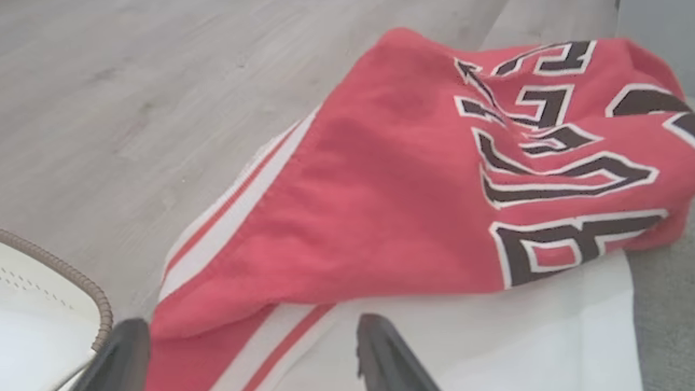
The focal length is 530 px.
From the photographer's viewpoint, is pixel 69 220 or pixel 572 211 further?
pixel 69 220

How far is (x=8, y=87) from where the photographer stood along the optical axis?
103.1 centimetres

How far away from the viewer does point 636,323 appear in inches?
7.84

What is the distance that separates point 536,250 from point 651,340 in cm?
6.0

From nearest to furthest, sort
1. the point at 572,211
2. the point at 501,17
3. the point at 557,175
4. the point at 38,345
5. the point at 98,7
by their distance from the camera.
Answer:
the point at 572,211, the point at 557,175, the point at 38,345, the point at 98,7, the point at 501,17

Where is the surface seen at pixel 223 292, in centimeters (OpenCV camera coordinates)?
(-3.8, 3.0, 16.0)

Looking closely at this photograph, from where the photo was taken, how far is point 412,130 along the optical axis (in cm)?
18.1

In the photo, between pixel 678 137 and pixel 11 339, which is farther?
pixel 11 339

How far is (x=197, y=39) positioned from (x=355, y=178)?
1223mm

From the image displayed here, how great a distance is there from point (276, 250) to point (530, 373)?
0.084 metres

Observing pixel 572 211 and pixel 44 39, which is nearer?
pixel 572 211

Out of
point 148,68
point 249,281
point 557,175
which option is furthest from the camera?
point 148,68

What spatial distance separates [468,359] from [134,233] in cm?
67.3

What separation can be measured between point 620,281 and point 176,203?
0.718m

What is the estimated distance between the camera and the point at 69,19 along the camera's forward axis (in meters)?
1.320

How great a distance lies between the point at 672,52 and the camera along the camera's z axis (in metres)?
0.666

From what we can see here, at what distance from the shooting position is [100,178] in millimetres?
835

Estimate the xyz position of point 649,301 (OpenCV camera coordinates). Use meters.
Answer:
(0.109, 0.039, 0.208)

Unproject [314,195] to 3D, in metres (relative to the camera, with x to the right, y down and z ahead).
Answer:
(-0.011, 0.000, 0.168)

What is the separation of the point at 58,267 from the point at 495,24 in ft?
4.290

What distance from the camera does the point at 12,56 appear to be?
113.7 centimetres

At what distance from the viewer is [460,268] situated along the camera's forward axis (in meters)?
0.170

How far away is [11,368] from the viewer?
1.422 feet
